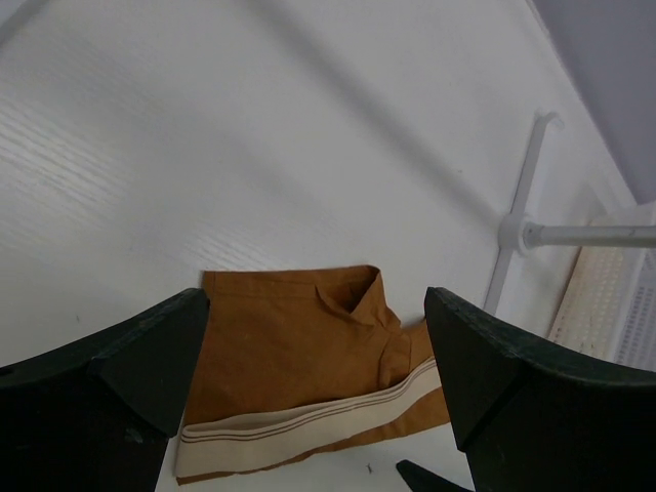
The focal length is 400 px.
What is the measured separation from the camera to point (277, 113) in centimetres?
33.5

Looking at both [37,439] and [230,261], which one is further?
[230,261]

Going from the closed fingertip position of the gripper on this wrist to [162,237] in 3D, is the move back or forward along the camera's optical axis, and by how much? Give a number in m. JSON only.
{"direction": "forward", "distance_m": 0.139}

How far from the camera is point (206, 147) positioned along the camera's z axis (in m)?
0.303

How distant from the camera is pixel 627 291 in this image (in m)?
0.543

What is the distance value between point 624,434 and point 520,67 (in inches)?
23.54

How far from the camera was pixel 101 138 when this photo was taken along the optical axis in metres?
0.263

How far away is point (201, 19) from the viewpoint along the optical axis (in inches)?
11.63

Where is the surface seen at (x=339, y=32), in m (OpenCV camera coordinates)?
(0.008, -0.202, 0.367)

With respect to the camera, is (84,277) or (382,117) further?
(382,117)

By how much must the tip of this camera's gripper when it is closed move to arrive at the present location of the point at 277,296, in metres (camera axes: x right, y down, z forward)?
(-0.040, 0.022, 0.194)

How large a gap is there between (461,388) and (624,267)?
0.603 metres

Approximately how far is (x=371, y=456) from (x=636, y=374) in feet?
1.312

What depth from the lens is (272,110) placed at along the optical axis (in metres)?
0.332

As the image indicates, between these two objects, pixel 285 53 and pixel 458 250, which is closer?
pixel 285 53

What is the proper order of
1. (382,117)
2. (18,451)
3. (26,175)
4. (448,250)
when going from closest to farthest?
(18,451) → (26,175) → (382,117) → (448,250)

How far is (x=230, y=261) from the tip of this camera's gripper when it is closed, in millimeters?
184

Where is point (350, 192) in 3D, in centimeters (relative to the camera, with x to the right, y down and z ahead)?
(1.8, -5.7, 38.3)

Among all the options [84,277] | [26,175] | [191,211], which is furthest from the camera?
[191,211]

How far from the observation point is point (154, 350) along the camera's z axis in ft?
0.353

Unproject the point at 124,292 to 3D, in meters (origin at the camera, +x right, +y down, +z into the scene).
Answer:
(-0.142, 0.028, 0.275)

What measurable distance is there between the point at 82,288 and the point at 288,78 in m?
0.227

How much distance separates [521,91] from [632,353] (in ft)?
1.707

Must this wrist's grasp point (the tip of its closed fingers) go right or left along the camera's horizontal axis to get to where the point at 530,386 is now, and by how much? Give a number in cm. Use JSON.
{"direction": "right", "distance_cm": 4.3}

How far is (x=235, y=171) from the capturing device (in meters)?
0.317

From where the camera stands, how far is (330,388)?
0.378 meters

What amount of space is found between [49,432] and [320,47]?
1.182 ft
